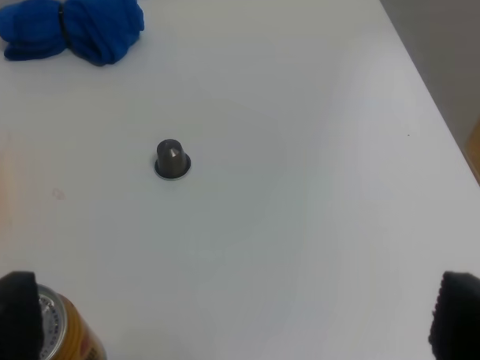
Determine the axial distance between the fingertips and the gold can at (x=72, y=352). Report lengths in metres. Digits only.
0.135
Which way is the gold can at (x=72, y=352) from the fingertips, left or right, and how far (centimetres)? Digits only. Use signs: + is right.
-9.3
